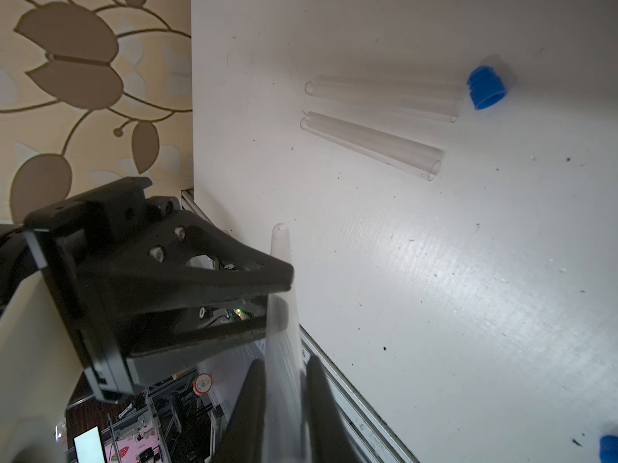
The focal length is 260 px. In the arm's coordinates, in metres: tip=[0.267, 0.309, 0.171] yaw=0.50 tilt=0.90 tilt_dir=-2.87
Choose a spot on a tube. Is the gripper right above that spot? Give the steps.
Tube: pixel (418, 158)
Spot straight below the gripper: (450, 258)
Gap right in the picture ≈ -0.033 m
Gap up in the picture ≈ 0.067 m
Picture right, in the arm's axes = (cos(yaw), sin(yaw)) = (cos(0.50), sin(0.50)) = (0.878, 0.479)
Picture up, in the arm's axes = (-sin(yaw), cos(yaw)) = (-0.479, 0.878)
Move = gap right × picture right + gap up × picture up = -0.033 × (0.878, 0.479) + 0.067 × (-0.479, 0.878) = (-0.061, 0.043) m
Target = tip + move = (0.267, 0.309) + (-0.061, 0.043) = (0.206, 0.352) m
Length of the move = √((-0.061)² + 0.043²) = 0.075 m
Lined up (within 0.02 m)? 0.075 ≥ 0.02, so no
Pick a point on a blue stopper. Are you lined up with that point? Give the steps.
Blue stopper: pixel (485, 82)
Spot straight below the gripper: (450, 258)
Gap right in the picture ≈ 0.004 m
Gap up in the picture ≈ 0.109 m
Picture right, in the arm's axes = (cos(yaw), sin(yaw)) = (cos(0.50), sin(0.50)) = (0.878, 0.479)
Picture up, in the arm's axes = (-sin(yaw), cos(yaw)) = (-0.479, 0.878)
Move = gap right × picture right + gap up × picture up = 0.004 × (0.878, 0.479) + 0.109 × (-0.479, 0.878) = (-0.049, 0.098) m
Target = tip + move = (0.267, 0.309) + (-0.049, 0.098) = (0.218, 0.407) m
Length of the move = √((-0.049)² + 0.098²) = 0.110 m
Lined up (within 0.02 m)? 0.110 ≥ 0.02, so no
